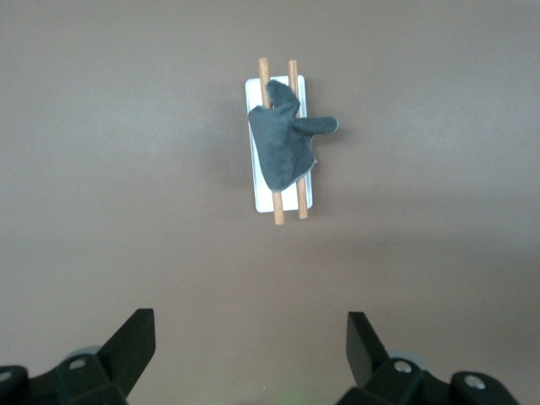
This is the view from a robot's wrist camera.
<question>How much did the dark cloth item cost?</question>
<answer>Can't tell from the photo.</answer>
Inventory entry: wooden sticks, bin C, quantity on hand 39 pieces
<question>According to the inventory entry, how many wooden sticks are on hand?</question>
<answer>The entry lists 39 pieces on hand.</answer>
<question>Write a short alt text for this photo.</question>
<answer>A dark grey-blue cloth item lies over two wooden sticks and a white rectangular object, with black gripper fingers in the foreground.</answer>
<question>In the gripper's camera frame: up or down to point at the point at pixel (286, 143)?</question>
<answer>Up.</answer>
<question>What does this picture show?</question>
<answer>It shows a plain greyish-brown surface with a white rectangular object, two wooden sticks and a dark mitt-shaped cloth stacked on it, and two black gripper fingers at the bottom edge.</answer>
